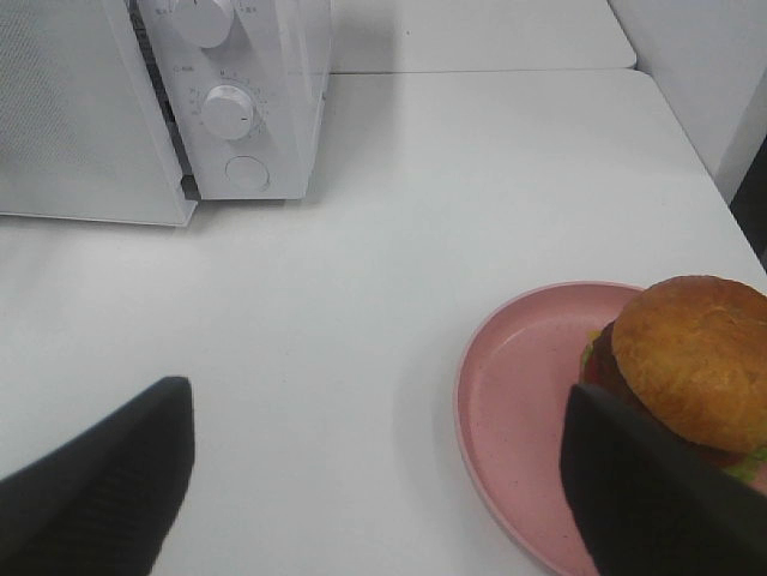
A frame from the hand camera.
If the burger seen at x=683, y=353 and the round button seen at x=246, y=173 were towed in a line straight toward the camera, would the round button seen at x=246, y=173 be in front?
no
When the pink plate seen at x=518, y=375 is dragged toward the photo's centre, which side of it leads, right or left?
left
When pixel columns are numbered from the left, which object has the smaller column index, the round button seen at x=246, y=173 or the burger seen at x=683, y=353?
the round button
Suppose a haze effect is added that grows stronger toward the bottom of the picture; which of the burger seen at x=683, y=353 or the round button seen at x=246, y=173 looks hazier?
the burger
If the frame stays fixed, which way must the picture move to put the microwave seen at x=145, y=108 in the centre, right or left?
right
